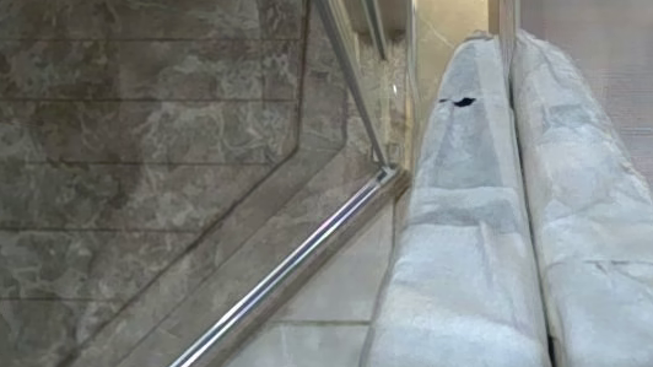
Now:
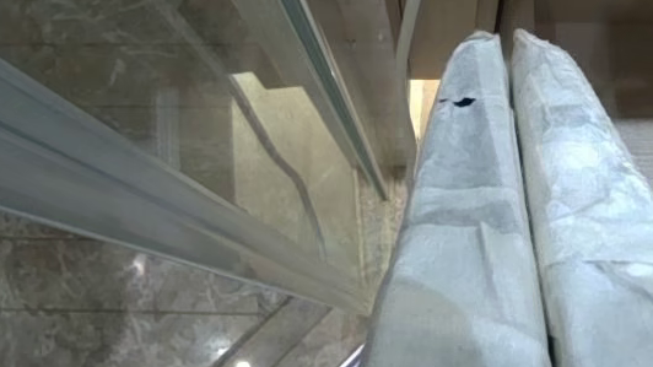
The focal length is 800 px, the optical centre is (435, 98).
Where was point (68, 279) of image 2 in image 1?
[87, 135]
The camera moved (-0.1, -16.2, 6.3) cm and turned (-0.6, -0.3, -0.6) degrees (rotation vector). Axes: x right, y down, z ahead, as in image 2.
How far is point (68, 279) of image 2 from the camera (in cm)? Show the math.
In image 1: (87, 135)
Lens distortion: small
Without the rotation = (87, 135) rotated by (0.6, 0.3, 0.6) degrees = (92, 123)
Parallax in y = 123 - 279 = -156 px
Pixels from centre = 123 - 98 = 25 px
Depth = (focal length * move down - pixels from centre * move ahead) / parallax = (800 * (-16.2) - 25 * 6.3) / (-156) = (-12960 - 157.5) / (-156) = -13117.5 / (-156) = 84.1 cm
